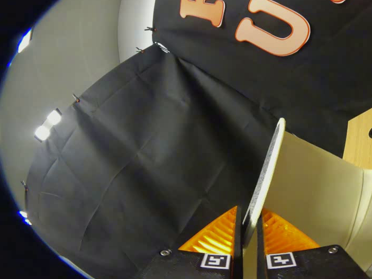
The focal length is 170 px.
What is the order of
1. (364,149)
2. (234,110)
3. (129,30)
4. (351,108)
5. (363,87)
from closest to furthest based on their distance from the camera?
1. (364,149)
2. (363,87)
3. (351,108)
4. (234,110)
5. (129,30)

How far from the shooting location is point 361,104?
1.436ft

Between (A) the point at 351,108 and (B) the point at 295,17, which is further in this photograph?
(A) the point at 351,108

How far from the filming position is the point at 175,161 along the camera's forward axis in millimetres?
811

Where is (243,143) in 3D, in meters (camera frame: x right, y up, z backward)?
(0.285, -0.022, -0.830)

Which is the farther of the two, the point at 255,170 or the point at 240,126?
the point at 240,126

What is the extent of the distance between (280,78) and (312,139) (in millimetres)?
493

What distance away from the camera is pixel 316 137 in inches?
31.91

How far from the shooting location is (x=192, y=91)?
3.178 ft

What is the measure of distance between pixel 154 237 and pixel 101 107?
878 mm

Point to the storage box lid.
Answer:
(265,170)

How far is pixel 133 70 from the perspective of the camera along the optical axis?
114.5cm

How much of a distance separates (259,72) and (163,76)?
1.991ft

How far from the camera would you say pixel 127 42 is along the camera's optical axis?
221.6 cm

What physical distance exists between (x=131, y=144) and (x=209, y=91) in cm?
55.0

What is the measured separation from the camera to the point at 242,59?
0.795 m

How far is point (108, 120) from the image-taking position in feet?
3.162

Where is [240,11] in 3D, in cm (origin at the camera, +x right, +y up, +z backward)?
(16.8, 66.4, -55.0)
